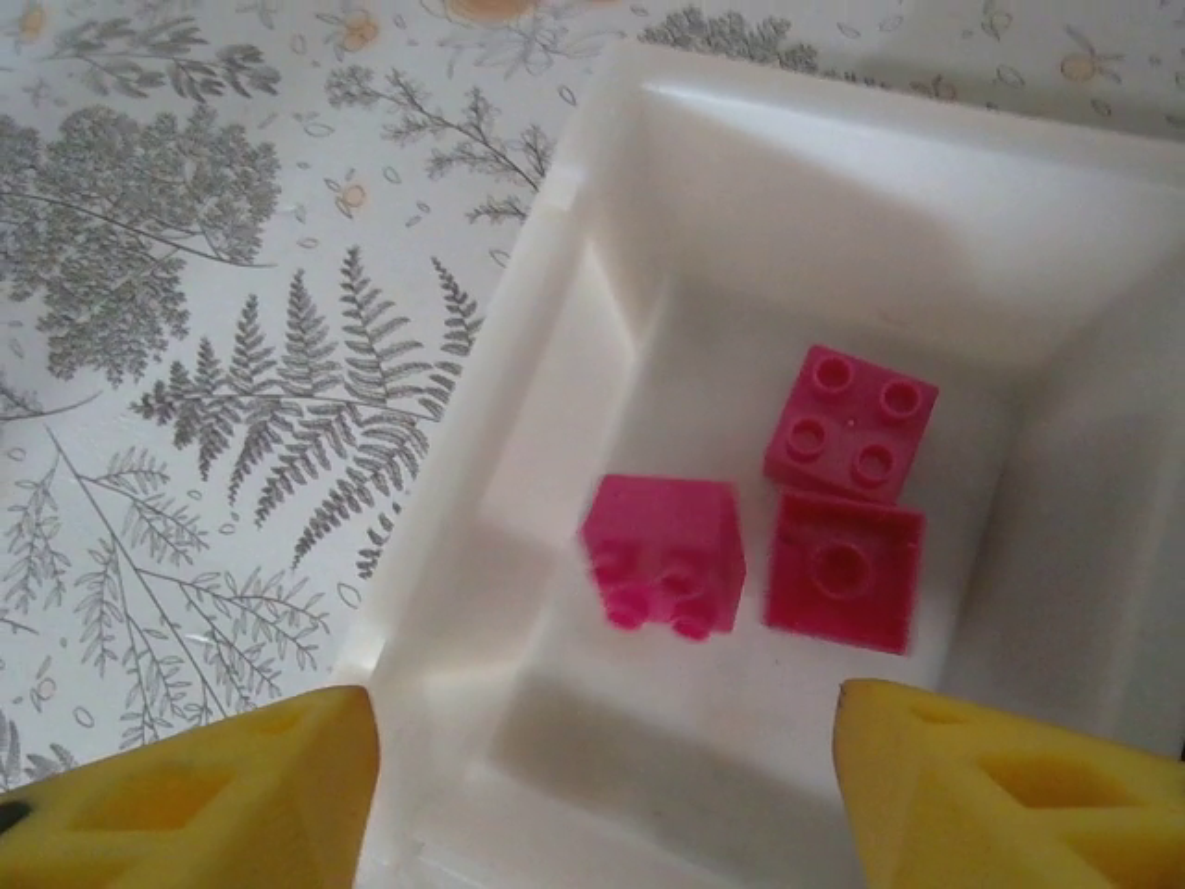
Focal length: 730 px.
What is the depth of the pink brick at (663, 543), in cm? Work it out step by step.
True size ≈ 3.2 cm
Opposite edges: (658, 620), (668, 478)
Apparent size = sqrt((668 - 658)^2 + (620 - 478)^2) = 142 px
Distance = focal length * true size / apparent size = 730 * 3.2 / 142 = 16.5 cm
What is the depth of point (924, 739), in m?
0.072
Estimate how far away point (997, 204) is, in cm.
13.1
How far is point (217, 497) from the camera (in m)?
0.221
